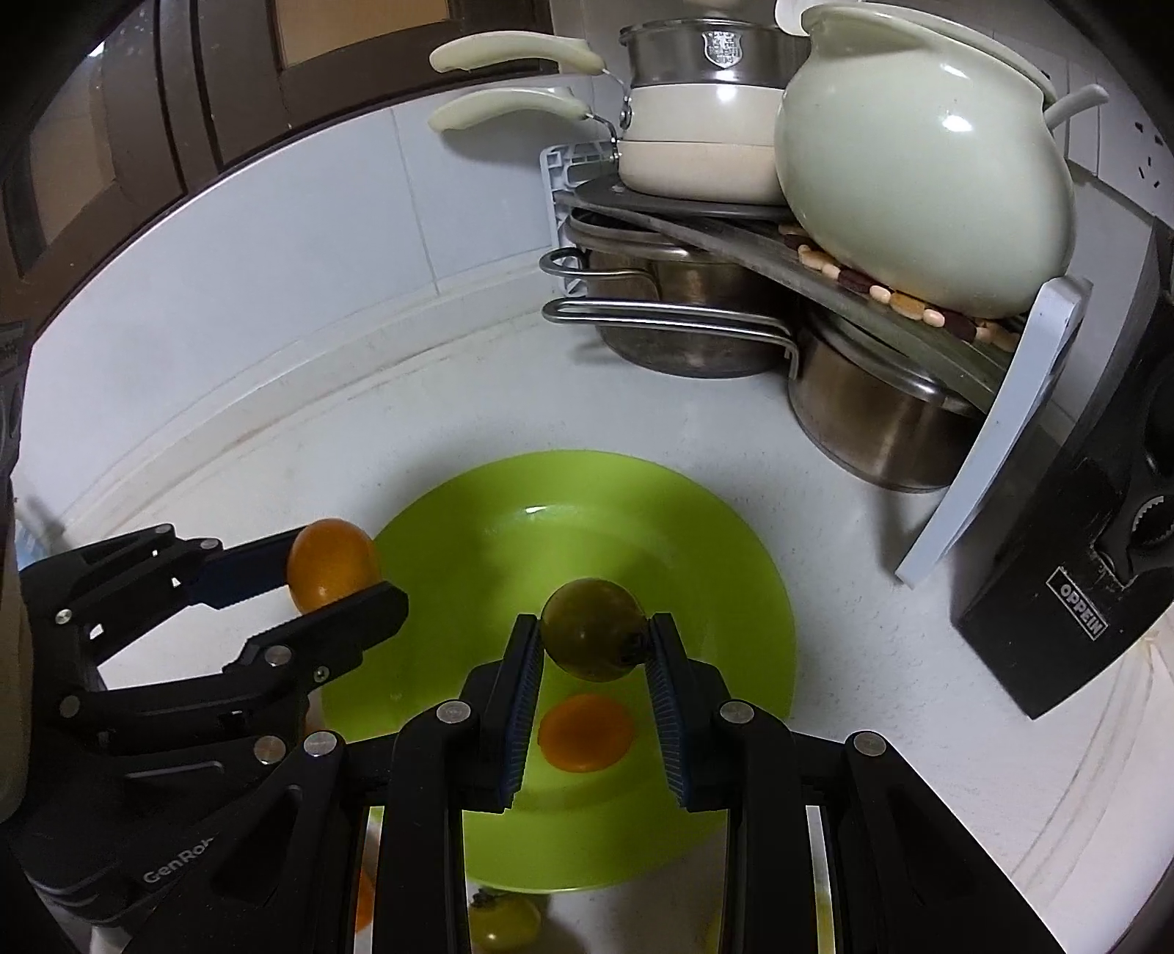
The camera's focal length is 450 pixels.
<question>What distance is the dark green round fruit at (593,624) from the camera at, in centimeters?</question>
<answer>About 10.8 cm</answer>
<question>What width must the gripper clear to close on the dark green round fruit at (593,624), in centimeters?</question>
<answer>About 2.6 cm</answer>
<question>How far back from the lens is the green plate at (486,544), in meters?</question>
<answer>About 0.238 m</answer>
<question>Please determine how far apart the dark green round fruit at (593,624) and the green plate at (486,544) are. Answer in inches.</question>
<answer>About 5.6 in</answer>
